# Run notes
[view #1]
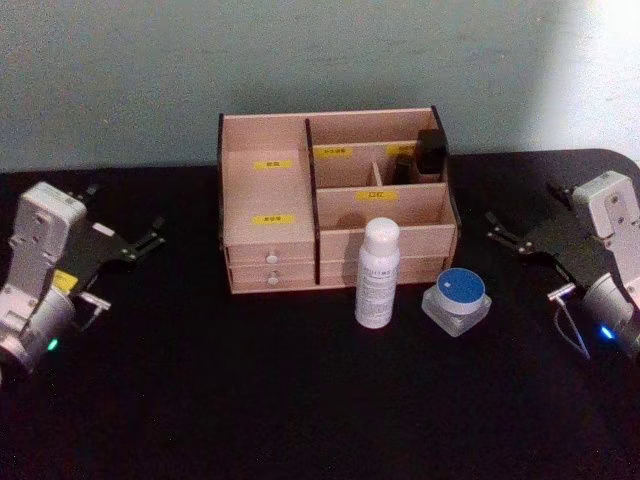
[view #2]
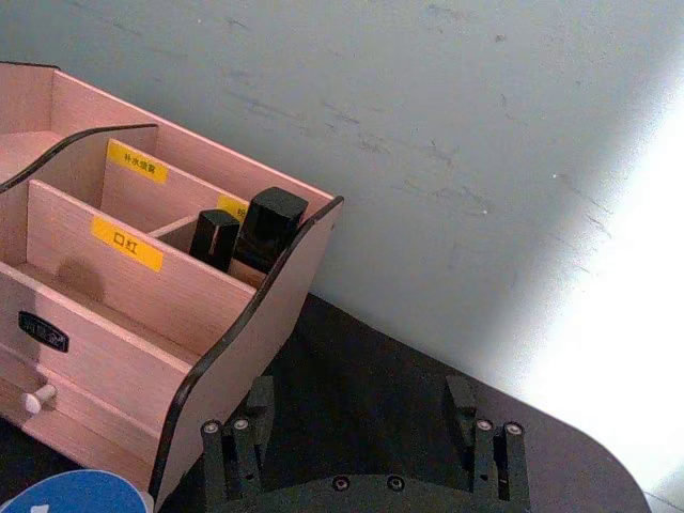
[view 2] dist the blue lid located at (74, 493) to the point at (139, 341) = 63 mm.
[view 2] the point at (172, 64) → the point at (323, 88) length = 159 mm.
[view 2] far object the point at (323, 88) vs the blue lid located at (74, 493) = The point at (323, 88).
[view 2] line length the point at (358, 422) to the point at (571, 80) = 311 mm.
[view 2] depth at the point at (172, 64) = 415 mm.
